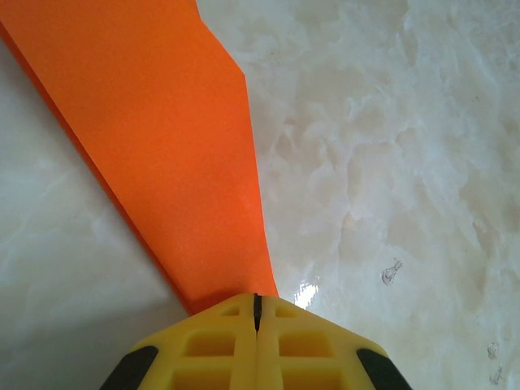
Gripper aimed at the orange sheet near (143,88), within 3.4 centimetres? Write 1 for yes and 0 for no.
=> 0
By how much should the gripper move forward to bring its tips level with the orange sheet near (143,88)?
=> Approximately 31 millimetres.
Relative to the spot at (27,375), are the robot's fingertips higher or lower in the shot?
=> Higher.
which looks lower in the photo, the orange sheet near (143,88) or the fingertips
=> The fingertips.
